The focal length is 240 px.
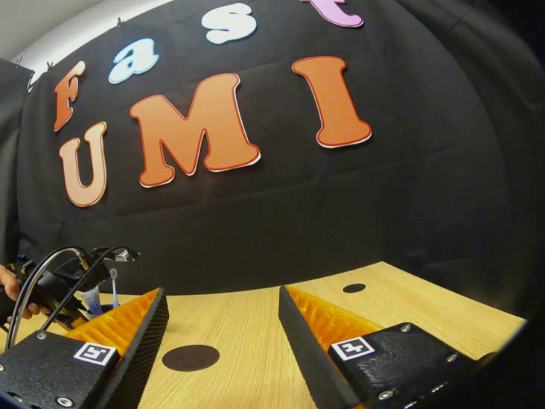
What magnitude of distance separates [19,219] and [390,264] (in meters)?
1.447

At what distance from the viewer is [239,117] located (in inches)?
22.72

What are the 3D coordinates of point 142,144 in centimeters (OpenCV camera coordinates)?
(-38.4, -20.3, 61.9)

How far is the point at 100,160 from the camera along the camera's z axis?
0.651 meters

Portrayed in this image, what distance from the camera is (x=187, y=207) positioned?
0.623m

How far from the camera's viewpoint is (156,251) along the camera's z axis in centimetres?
64.3

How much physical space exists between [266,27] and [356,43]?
0.282 m

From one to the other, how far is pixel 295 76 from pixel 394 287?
0.617m

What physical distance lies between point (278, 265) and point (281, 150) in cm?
32.9

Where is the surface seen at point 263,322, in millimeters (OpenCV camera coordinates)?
(-5, 259, 414)

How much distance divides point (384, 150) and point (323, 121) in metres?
0.176

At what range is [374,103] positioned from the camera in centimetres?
53.3

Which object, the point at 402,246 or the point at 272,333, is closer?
the point at 272,333

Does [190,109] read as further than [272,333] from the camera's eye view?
Yes

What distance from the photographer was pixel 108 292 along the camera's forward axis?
25.53 inches

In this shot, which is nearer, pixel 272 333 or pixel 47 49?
pixel 272 333

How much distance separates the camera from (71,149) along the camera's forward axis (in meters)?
0.670

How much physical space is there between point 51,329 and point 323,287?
67.4 centimetres

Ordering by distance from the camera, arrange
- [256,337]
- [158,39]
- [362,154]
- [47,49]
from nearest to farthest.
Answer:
[256,337], [362,154], [158,39], [47,49]

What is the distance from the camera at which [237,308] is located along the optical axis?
504 millimetres

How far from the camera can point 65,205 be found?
687mm

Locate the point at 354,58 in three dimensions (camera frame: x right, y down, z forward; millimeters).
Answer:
(261, -446, 526)

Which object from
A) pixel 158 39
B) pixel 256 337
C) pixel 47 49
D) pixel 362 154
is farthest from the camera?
pixel 47 49
